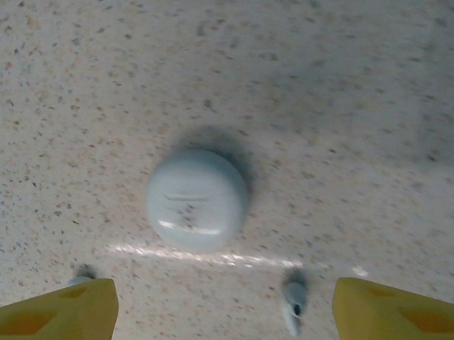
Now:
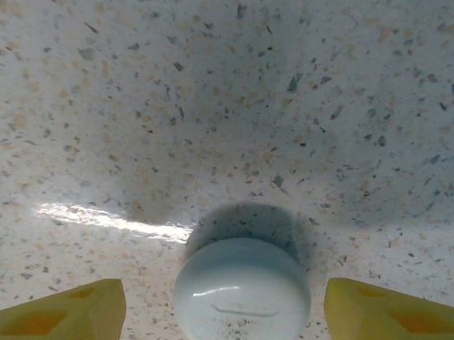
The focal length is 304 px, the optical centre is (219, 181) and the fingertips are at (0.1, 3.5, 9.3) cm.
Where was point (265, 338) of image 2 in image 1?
[209, 221]
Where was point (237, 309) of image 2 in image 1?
[182, 196]
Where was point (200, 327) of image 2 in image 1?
[159, 218]
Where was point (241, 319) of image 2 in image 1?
[187, 205]
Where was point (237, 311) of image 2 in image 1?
[182, 198]
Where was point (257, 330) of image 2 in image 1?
[202, 214]
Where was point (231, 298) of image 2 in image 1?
[176, 186]
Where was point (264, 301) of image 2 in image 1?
[202, 187]
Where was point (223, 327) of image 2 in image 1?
[176, 215]
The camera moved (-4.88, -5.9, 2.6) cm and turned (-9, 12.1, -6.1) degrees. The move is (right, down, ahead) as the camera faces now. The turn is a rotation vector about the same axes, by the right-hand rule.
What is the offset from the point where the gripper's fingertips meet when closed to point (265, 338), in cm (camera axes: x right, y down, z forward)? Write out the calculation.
In image 1: (209, 221)
Lens distortion: small
Without the rotation = (209, 221) rotated by (9, -12.1, 6.1) degrees = (142, 169)
Parallax in y = 169 - 338 = -169 px
Pixels from centre = 169 - 181 = -12 px
Depth = (focal length * move down - pixels from centre * move ahead) / parallax = (304 * (-5.9) - (-12) * 2.6) / (-169) = (-1793.6 - (-31.2)) / (-169) = -1762.4 / (-169) = 10.4 cm
Right of the camera = (x - centre x) * depth / focal length = (265 - 219) * 10.4 / 304 = 1.6 cm
Down from the camera = (y - centre y) * depth / focal length = (338 - 181) * 10.4 / 304 = 5.4 cm
Offset = (right, down, depth) - fingertips = (1.6, 5.4, 10.4) - (0.1, 3.5, 9.3) = (1.5, 1.9, 1.1) cm
Between the fingers? no
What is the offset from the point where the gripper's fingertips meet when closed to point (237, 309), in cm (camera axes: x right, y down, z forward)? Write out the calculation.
In image 1: (182, 196)
Lens distortion: small
Without the rotation = (182, 196) rotated by (9, -12.1, 6.1) degrees = (115, 140)
Parallax in y = 140 - 309 = -169 px
Pixels from centre = 140 - 181 = -41 px
Depth = (focal length * move down - pixels from centre * move ahead) / parallax = (304 * (-5.9) - (-41) * 2.6) / (-169) = (-1793.6 - (-106.6)) / (-169) = -1687 / (-169) = 10.0 cm
Right of the camera = (x - centre x) * depth / focal length = (237 - 219) * 10.0 / 304 = 0.6 cm
Down from the camera = (y - centre y) * depth / focal length = (309 - 181) * 10.0 / 304 = 4.2 cm
Offset = (right, down, depth) - fingertips = (0.6, 4.2, 10.0) - (0.1, 3.5, 9.3) = (0.5, 0.7, 0.7) cm
Between the fingers? yes
